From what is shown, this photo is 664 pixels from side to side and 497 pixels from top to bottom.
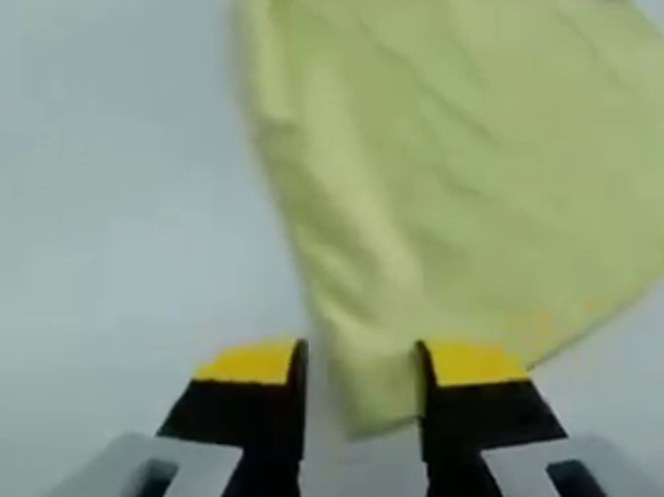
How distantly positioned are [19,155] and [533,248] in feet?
0.677

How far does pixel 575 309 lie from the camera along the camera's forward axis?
142 millimetres

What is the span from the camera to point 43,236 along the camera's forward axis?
0.128 metres

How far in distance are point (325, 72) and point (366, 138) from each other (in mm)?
39

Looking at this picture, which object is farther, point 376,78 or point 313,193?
point 376,78

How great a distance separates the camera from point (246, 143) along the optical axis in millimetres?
155

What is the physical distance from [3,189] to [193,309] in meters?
0.094

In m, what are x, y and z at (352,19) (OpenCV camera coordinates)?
(0.009, -0.114, 0.193)

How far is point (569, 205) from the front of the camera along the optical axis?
0.530ft

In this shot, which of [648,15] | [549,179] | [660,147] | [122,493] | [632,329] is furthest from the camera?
[648,15]

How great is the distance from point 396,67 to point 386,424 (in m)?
0.149

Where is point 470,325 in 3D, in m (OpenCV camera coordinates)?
(0.045, 0.027, 0.136)

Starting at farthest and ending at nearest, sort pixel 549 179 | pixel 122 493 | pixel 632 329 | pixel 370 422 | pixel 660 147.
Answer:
pixel 660 147 → pixel 549 179 → pixel 632 329 → pixel 370 422 → pixel 122 493

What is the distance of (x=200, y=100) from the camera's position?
16.1 cm

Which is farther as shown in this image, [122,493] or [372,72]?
[372,72]

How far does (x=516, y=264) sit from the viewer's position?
14.8cm

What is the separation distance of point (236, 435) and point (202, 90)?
0.137m

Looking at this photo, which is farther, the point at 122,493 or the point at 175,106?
the point at 175,106

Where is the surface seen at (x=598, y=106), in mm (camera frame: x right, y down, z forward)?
(146, -71, 193)

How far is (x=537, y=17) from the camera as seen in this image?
223 mm

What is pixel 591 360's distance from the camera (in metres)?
0.134

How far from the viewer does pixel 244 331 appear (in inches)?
5.01

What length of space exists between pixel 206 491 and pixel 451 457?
4.5 cm
